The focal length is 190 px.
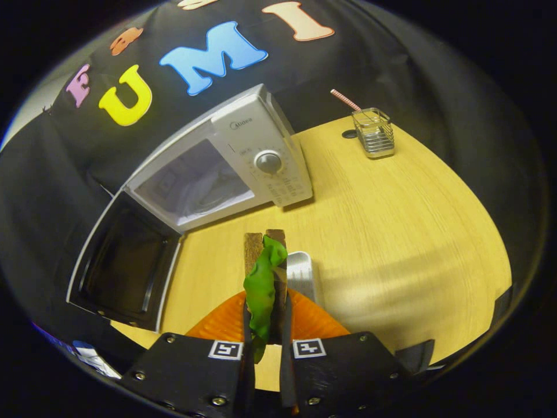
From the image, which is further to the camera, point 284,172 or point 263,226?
point 263,226

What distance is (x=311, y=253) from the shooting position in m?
0.314

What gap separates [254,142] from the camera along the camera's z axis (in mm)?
276

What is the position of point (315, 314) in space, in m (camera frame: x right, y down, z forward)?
(0.023, 0.072, 0.096)

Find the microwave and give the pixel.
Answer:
(234, 156)

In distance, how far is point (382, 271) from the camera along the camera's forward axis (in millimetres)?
238

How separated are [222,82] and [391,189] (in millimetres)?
663

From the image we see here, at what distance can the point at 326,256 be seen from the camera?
0.973ft

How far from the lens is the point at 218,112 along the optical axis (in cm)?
24.7

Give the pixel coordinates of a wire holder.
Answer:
(373, 132)

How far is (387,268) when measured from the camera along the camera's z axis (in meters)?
0.236

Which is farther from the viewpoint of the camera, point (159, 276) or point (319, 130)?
point (319, 130)

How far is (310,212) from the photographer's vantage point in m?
0.378

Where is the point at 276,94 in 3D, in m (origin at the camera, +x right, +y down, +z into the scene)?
(-0.001, -0.470, 0.563)

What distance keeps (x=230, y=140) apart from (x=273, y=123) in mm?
72

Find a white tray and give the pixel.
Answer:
(301, 273)

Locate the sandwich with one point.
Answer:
(266, 273)

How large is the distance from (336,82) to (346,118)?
0.168 metres

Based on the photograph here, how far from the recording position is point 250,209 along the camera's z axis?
0.463 m

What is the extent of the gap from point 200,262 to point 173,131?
2.063ft

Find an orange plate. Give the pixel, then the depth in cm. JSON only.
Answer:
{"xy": [223, 321], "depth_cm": 8.4}
